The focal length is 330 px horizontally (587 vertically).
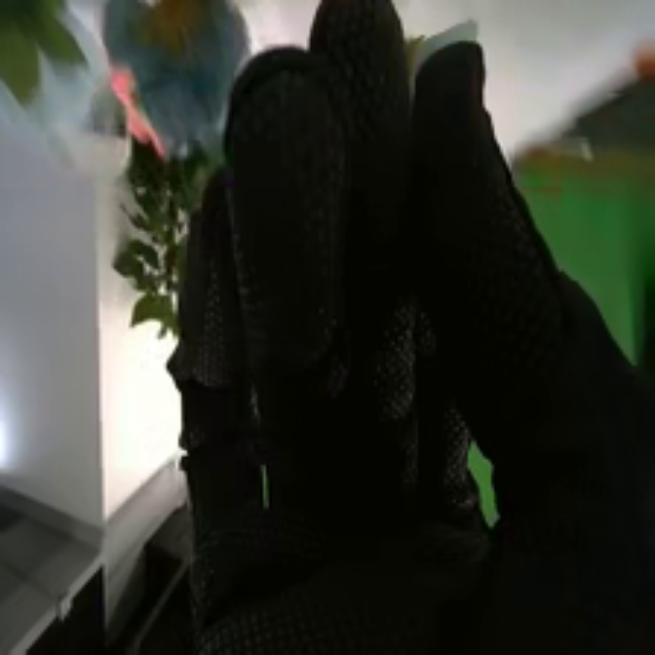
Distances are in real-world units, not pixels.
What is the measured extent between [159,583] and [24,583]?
1.032 meters

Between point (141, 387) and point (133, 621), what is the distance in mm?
1284

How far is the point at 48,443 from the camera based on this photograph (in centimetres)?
273.3

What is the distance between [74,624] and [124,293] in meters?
1.537

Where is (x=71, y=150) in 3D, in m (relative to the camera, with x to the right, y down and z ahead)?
(-1.788, -0.678, 2.258)

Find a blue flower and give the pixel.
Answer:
[182, 65]

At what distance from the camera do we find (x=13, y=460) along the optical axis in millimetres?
2801

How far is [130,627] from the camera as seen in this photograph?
10.090 ft

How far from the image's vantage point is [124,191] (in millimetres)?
2598

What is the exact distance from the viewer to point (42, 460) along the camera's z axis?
2.761 metres

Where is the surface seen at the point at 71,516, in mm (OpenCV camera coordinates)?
(-2212, 917, 2793)

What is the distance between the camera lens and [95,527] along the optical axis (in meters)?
2.779

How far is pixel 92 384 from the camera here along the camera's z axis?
2.614m

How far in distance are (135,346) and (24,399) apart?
87.3 cm

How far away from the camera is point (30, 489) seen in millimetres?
2812
